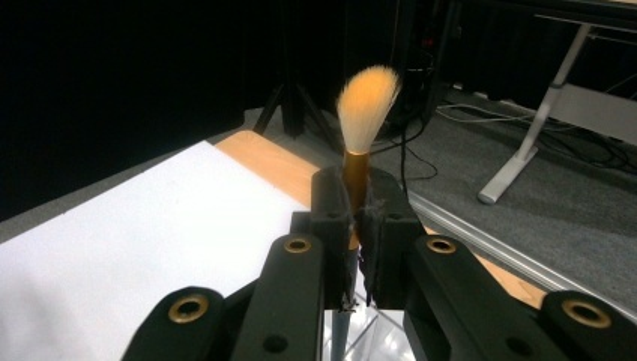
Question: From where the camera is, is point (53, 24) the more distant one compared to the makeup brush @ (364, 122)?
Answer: Yes

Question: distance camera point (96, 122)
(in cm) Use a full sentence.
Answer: From where the picture was taken, point (96, 122) is about 98.8cm away.

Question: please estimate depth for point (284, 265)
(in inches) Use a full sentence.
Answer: From the viewpoint of this photo, point (284, 265) is 2.6in away.

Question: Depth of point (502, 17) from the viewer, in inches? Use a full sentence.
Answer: Relative to the camera, point (502, 17) sits at a depth of 66.6in.

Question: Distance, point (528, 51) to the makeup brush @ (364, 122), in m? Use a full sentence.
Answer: Point (528, 51) and the makeup brush @ (364, 122) are 2.063m apart.

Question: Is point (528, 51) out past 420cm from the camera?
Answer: No

